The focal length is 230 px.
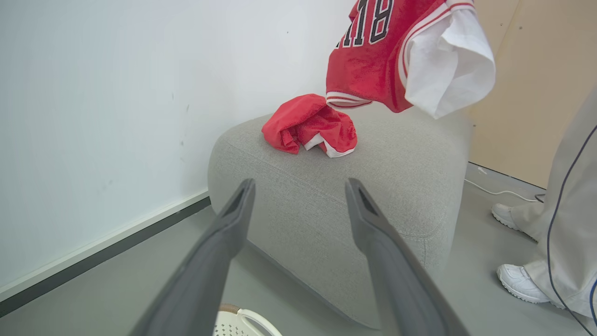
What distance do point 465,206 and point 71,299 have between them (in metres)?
1.353

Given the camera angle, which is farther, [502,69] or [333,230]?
[502,69]

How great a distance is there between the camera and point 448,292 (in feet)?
2.028

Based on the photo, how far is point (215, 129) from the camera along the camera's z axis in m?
0.679

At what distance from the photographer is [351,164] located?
0.445 m

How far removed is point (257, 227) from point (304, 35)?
0.715 meters

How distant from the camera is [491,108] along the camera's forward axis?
1.211 metres

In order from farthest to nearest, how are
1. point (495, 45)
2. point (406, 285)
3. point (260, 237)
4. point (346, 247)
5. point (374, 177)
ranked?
point (495, 45), point (260, 237), point (374, 177), point (346, 247), point (406, 285)

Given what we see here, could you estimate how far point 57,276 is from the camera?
47.3 cm

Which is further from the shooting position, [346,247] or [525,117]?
[525,117]

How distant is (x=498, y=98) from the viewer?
1.175 m

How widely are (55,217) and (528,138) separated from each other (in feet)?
6.304

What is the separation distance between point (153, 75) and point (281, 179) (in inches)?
14.96

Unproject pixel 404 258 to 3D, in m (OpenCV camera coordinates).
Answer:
(0.032, 0.025, 0.069)

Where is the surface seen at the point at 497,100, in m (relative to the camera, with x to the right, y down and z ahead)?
(1.076, -0.428, 1.180)

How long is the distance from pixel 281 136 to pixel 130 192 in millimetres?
421

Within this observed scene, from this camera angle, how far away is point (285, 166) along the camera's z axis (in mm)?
450

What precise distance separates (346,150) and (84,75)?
52.1 cm

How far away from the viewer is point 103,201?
50.4 centimetres

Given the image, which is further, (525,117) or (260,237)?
(525,117)

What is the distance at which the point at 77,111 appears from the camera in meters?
0.406

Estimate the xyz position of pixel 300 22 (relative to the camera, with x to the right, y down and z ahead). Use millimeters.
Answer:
(0, -545, 765)

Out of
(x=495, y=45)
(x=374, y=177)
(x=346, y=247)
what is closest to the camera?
(x=346, y=247)
